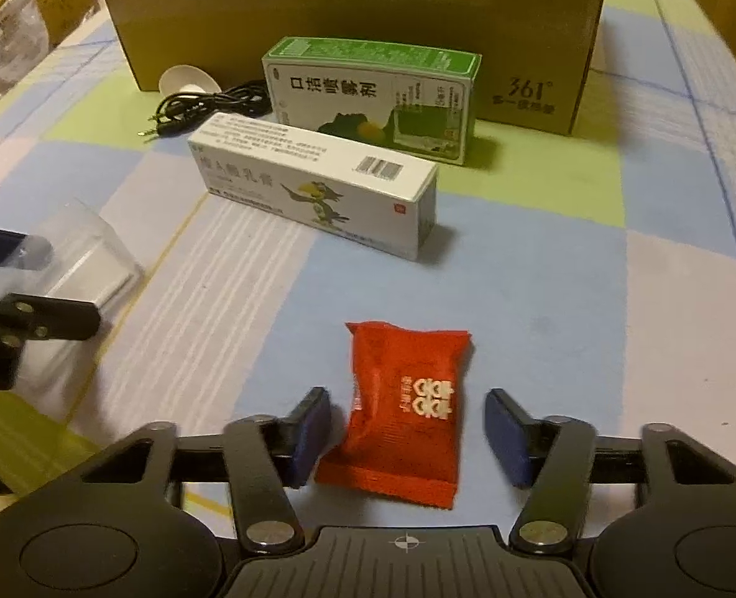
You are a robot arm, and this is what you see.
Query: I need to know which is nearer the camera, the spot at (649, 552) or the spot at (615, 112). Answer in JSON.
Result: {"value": "spot at (649, 552)"}
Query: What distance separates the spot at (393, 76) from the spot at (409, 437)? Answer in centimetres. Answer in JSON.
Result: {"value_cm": 16.9}
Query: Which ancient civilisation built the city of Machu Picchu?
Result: Machu Picchu was built by the Inca civilisation.
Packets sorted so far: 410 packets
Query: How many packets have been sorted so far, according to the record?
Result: According to the record, 410 packets have been sorted so far.
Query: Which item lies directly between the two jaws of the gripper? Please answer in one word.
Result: Packet
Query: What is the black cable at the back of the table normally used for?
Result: Connecting electronic devices
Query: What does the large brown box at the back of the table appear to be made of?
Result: Cardboard
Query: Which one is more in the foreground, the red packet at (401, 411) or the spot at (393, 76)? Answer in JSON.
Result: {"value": "red packet at (401, 411)"}
